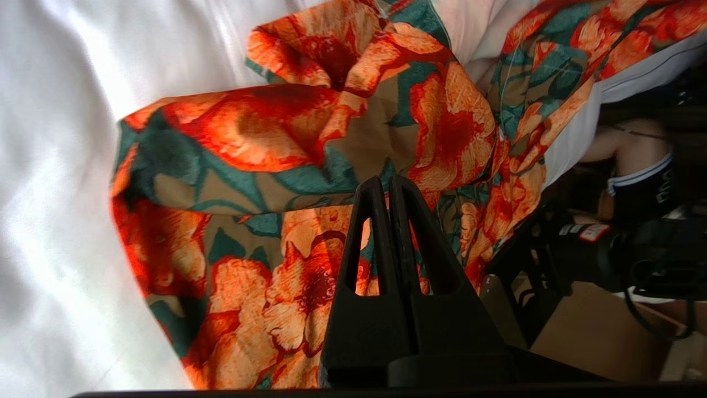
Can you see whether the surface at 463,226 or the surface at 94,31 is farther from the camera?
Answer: The surface at 463,226
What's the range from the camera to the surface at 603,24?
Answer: Around 11.6 inches
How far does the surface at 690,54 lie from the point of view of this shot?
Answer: Around 37.9 inches
